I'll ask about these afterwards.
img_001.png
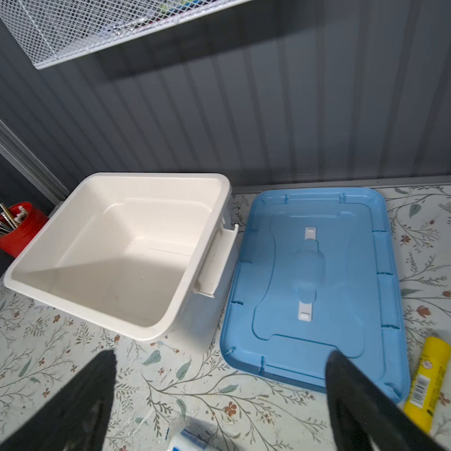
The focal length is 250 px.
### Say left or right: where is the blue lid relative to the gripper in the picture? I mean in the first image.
Right.

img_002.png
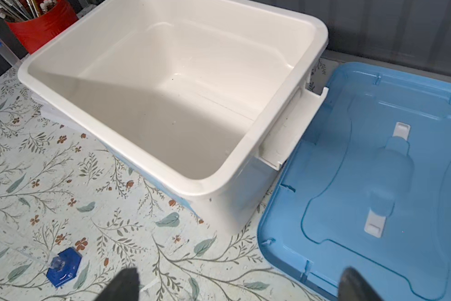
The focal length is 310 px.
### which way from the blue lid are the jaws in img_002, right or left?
Left.

